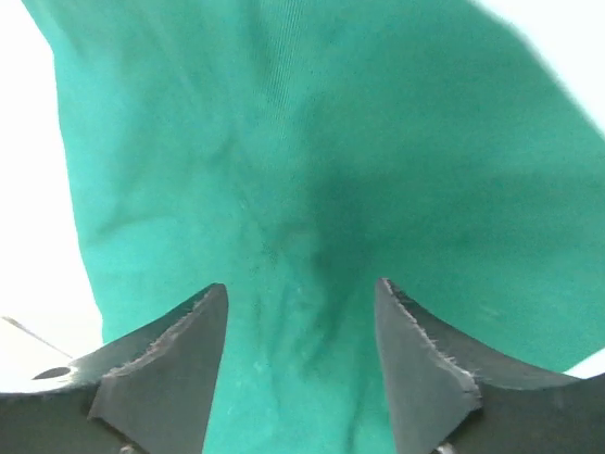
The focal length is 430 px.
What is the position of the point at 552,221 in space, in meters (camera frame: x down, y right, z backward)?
(-0.002, 0.090, -0.151)

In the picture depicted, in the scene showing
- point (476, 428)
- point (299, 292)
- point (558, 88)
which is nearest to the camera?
point (476, 428)

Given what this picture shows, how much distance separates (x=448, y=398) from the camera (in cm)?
6.7

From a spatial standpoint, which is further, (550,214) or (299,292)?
(299,292)

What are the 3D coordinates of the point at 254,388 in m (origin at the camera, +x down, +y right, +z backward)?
(0.083, -0.025, -0.220)

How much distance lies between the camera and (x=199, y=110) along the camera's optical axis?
178 mm

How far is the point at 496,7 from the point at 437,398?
0.13 m

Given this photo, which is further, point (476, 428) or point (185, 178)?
point (185, 178)

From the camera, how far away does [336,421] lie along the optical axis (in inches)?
8.00

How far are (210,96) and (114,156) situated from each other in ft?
0.21

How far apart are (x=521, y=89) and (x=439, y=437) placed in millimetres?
121

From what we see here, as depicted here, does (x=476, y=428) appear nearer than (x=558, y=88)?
Yes

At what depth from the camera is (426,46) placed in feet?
0.47

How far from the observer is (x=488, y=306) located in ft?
0.55

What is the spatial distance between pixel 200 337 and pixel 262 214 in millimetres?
77

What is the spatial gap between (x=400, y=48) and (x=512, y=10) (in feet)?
0.13

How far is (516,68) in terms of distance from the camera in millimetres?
142

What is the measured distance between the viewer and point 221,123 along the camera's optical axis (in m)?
0.17

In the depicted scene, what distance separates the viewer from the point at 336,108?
0.15 metres

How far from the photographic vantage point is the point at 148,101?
7.33 inches

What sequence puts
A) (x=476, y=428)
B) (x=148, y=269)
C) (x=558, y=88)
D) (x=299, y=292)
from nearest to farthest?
(x=476, y=428) < (x=558, y=88) < (x=299, y=292) < (x=148, y=269)

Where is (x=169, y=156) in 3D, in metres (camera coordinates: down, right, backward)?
(-0.031, -0.059, -0.194)

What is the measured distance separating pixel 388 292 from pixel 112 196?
150mm
